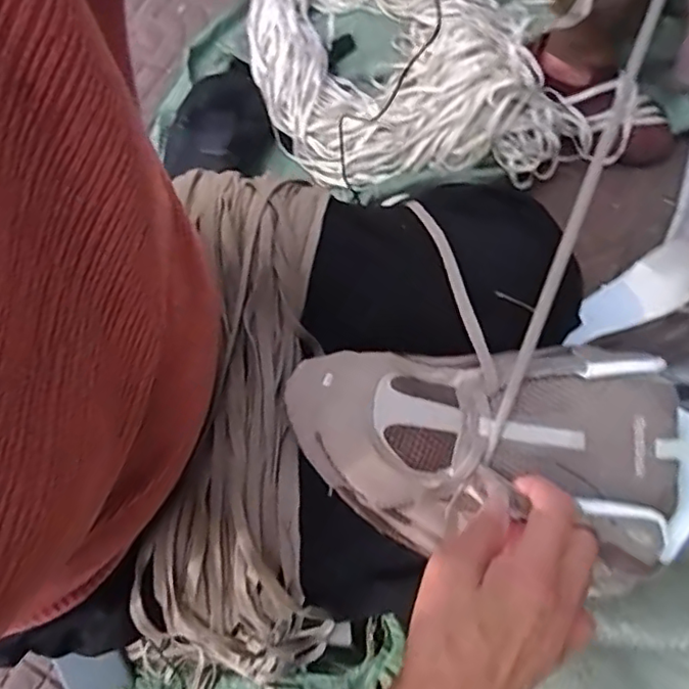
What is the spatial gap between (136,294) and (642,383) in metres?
0.29

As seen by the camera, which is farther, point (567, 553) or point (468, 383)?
point (468, 383)

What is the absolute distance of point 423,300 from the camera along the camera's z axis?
0.42 meters

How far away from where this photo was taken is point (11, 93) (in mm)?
204

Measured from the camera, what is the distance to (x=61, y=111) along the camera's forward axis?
0.22 meters

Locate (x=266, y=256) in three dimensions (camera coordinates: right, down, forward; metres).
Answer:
(-0.054, -0.062, 0.426)

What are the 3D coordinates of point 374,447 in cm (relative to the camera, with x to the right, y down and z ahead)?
(1.8, 6.0, 36.7)

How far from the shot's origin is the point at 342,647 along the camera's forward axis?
66.0cm

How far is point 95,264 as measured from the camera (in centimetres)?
24.8

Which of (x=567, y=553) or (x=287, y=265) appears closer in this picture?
(x=567, y=553)

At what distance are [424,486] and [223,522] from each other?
0.409 ft

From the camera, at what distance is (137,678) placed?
705 millimetres

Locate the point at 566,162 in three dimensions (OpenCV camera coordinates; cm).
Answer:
(32.2, -26.5, 89.8)

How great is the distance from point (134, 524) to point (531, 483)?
22.1 cm

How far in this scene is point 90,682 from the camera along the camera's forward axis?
0.71m

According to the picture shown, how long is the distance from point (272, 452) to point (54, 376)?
0.18m

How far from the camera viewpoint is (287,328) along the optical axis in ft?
1.38

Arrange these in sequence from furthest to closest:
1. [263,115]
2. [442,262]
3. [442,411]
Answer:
[263,115] → [442,262] → [442,411]

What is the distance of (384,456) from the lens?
369 millimetres

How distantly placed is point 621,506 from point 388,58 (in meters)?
0.82

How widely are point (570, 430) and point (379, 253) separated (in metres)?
0.17

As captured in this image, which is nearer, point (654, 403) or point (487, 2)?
point (654, 403)

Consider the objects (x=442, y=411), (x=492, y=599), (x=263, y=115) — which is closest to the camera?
(x=492, y=599)
